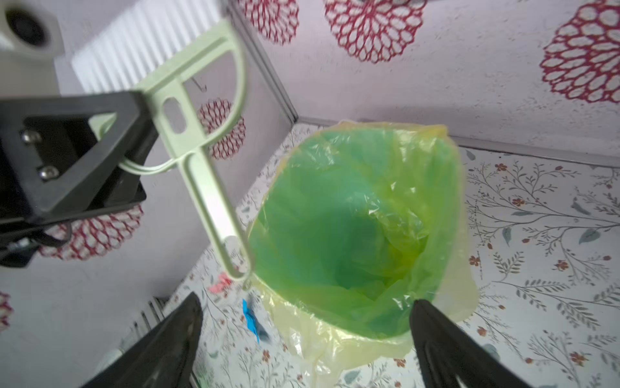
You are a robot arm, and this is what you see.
Query: Find the left/right offset of the handle at 215,208 relative to the tips of the gripper. Roughly is fine.
Result: Left 5 centimetres.
Query: How far is the handle at 215,208 from me, looking through this camera? Roughly is fine.
Result: 13 centimetres.
